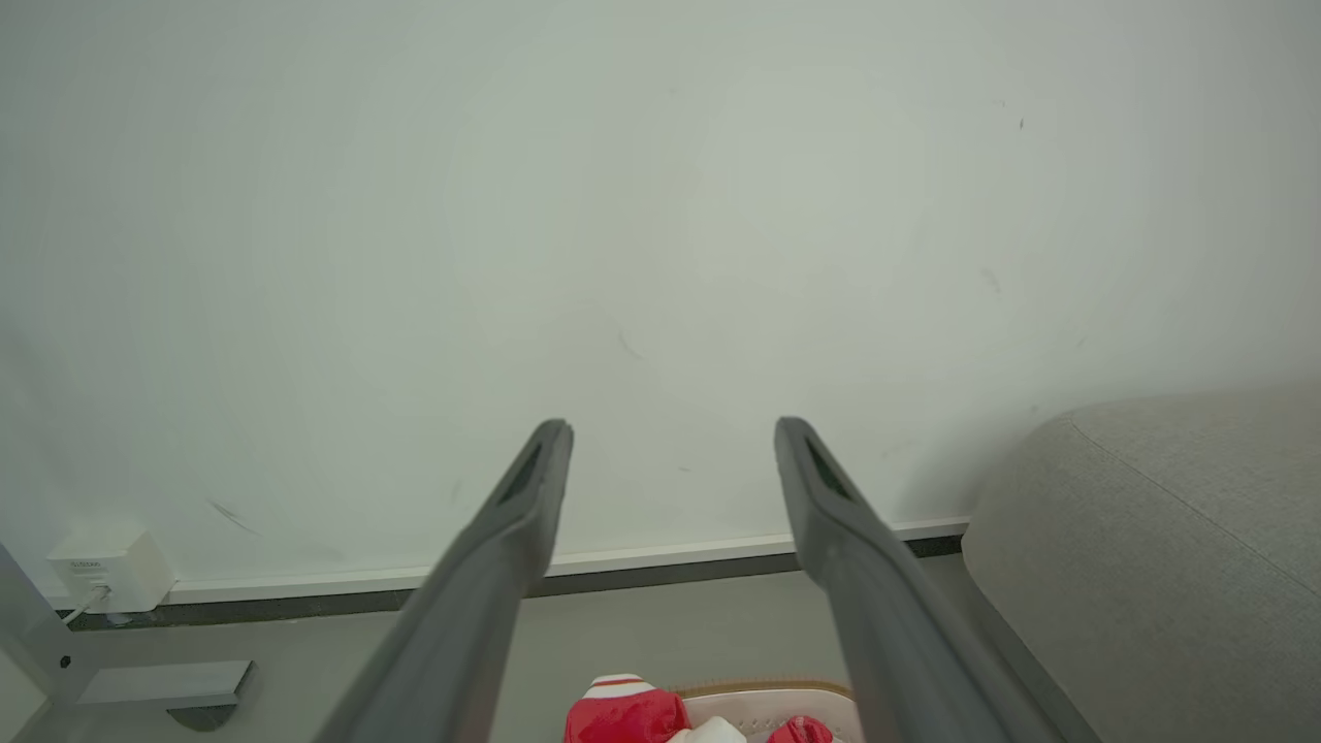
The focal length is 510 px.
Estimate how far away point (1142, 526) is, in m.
0.415
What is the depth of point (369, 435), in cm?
55.4
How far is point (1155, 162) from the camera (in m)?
0.531
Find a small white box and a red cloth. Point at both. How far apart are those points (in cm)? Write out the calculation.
Small white box: pixel (111, 555), depth ≈ 53.1 cm
Red cloth: pixel (640, 718), depth ≈ 39.1 cm
Difference in the image plane ≈ 60.7 cm
Depth difference = 53.1 - 39.1 = 14.0 cm
Straight-line distance = sqrt(difference in the image plane^2 + depth difference^2) = sqrt(60.7^2 + 14.0^2) = 62.3 cm
